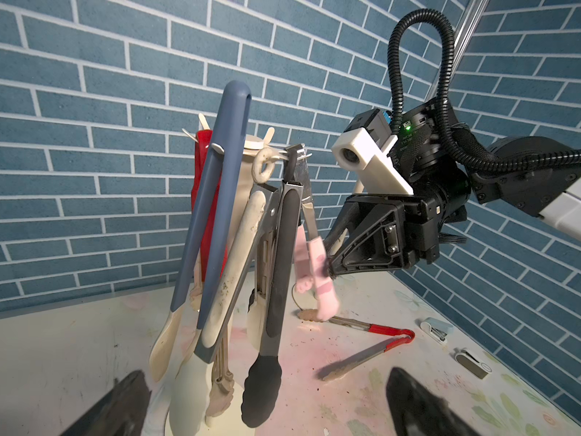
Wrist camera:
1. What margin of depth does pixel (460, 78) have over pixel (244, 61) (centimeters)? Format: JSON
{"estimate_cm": 31}
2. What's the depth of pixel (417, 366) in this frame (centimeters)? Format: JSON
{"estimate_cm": 57}
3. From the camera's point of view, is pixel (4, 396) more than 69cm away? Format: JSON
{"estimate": false}
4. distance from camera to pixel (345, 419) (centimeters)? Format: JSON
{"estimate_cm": 43}
